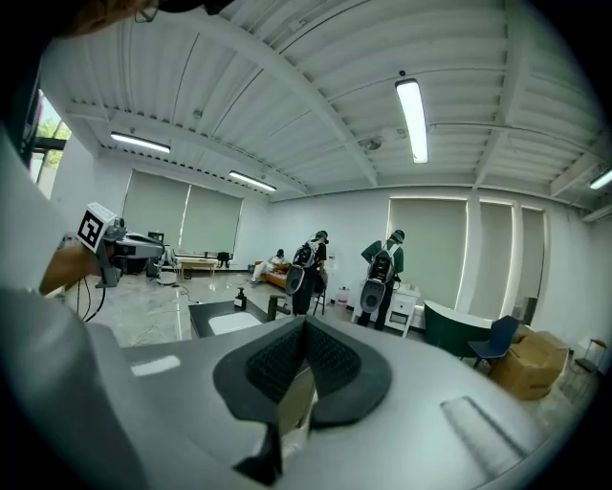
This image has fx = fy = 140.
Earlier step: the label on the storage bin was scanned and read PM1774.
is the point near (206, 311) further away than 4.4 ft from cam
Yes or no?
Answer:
No.
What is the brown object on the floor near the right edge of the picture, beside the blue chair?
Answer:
A cardboard box
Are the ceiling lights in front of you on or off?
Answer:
The ceiling lights are on.
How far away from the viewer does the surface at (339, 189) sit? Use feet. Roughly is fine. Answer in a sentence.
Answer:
The camera depth at the surface at (339, 189) is 12 ft.
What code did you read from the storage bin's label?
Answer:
PM1774
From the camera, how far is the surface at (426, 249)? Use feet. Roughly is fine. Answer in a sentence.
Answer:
In this image, the depth of the surface at (426, 249) is roughly 8 ft.
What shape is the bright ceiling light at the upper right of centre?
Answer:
It is a long, narrow rectangle.
